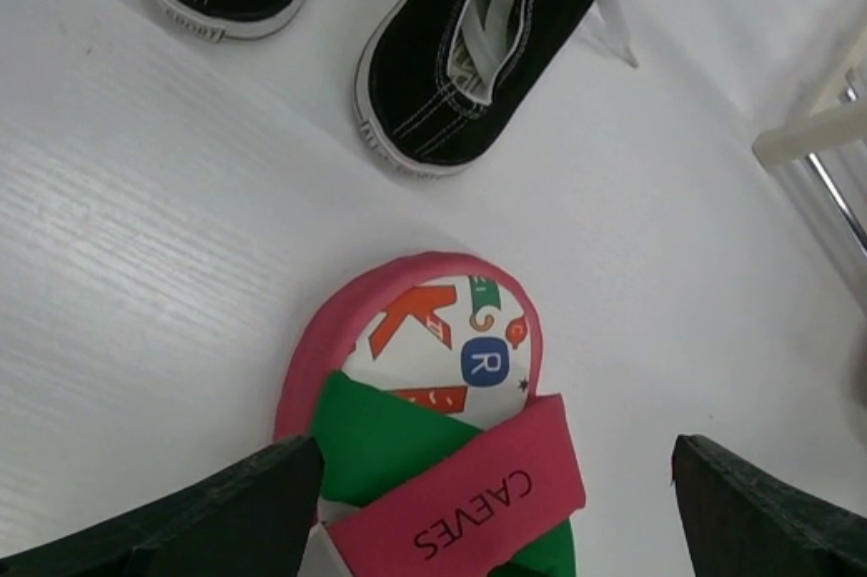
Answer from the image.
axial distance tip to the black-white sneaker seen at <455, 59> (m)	0.156
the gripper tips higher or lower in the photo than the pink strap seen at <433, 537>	higher
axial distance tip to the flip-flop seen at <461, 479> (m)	0.036
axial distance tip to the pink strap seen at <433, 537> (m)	0.016
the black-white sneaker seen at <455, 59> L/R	left
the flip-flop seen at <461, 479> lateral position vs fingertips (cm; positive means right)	-1.5
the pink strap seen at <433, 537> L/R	left
